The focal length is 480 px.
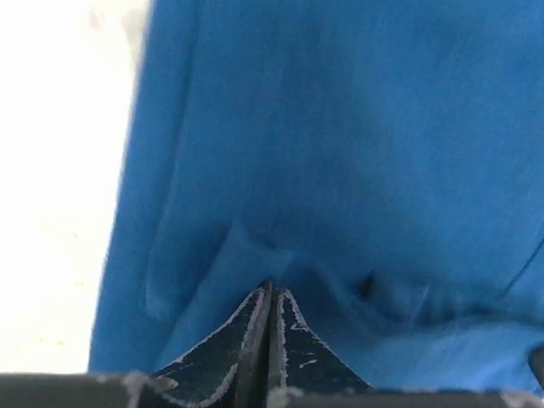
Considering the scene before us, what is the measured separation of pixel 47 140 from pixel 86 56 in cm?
2.5

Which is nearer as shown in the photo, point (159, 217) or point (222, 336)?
point (222, 336)

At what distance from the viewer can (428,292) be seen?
0.198 meters

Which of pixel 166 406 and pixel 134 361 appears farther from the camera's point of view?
pixel 134 361

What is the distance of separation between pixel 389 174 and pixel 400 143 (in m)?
0.011

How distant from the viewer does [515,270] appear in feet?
0.681

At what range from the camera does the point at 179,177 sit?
0.146 meters

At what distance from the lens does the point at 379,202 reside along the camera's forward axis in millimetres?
175

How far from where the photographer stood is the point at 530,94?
0.182 m

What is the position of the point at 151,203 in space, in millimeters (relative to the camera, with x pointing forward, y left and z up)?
(146, 36, 0)

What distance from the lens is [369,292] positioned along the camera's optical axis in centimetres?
18.9

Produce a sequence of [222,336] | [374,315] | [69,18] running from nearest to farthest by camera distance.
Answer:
[222,336] → [69,18] → [374,315]

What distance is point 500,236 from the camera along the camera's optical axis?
19.8 cm

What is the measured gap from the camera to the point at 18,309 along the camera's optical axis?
14.3cm

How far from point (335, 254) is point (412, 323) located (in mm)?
53

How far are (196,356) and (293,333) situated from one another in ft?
0.074

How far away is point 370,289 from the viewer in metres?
0.188

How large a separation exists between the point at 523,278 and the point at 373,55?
0.418ft

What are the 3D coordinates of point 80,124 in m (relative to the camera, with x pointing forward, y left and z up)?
(0.134, 0.052, 0.022)

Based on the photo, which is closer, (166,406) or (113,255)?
(166,406)

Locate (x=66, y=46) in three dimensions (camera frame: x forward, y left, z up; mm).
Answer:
(127, 53, 40)

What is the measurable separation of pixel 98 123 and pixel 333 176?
7.7 centimetres

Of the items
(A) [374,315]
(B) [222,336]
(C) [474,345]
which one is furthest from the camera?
(C) [474,345]
